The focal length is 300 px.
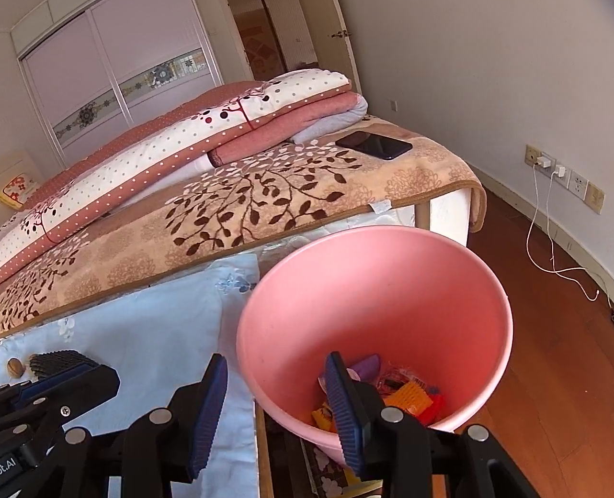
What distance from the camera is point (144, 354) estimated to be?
26.7 cm

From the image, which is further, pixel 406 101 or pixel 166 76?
pixel 166 76

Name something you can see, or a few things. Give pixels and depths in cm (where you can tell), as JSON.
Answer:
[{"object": "white charger cable", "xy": [549, 189]}, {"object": "wooden floor", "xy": [568, 393]}, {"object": "pink bin", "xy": [376, 297], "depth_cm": 33.3}]

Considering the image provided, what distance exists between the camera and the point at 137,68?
1.874 meters

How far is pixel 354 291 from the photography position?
32.9 cm

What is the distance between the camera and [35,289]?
454 mm

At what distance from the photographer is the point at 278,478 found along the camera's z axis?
0.438 meters

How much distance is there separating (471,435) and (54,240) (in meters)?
0.890

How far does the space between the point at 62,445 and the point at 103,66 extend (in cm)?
293.2

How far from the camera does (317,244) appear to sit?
0.979 ft

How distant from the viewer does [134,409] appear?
0.212m

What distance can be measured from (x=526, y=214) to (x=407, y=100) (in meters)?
1.143

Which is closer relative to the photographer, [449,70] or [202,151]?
[202,151]

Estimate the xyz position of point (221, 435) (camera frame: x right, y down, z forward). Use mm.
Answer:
(-61, 138, 181)

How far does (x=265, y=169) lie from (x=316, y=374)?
0.373 metres

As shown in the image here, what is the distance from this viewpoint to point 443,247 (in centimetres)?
26.1

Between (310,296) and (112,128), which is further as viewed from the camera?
(112,128)

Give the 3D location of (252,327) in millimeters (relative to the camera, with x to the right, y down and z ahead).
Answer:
(-45, 65, 237)
